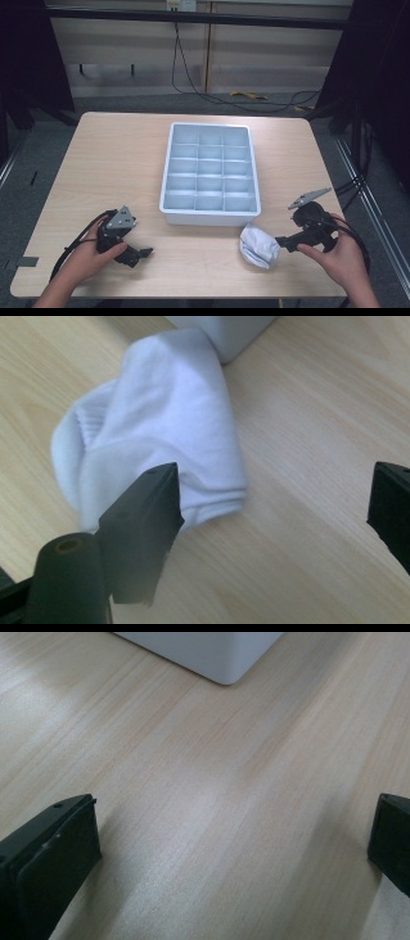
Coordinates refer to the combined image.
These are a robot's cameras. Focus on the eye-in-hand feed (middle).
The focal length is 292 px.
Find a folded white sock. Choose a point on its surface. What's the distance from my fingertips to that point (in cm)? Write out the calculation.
Where the fingertips would meet: pixel (272, 479), depth ≈ 11.2 cm
Folded white sock: pixel (156, 439), depth ≈ 13.7 cm
Ahead = object depth - fingertip depth = 13.7 - 11.2 = 2.5 cm
Right of the fingertips ≈ -5.2 cm
Down from the fingertips ≈ -1.7 cm
Distance = √(ahead² + right² + down²) = √(2.5² + (-5.2)² + (-1.7)²) = 6.0 cm
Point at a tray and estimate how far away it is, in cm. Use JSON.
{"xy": [224, 323], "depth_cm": 13.8}
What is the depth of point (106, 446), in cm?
13.8
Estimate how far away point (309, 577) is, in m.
0.16
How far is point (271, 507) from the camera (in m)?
0.17
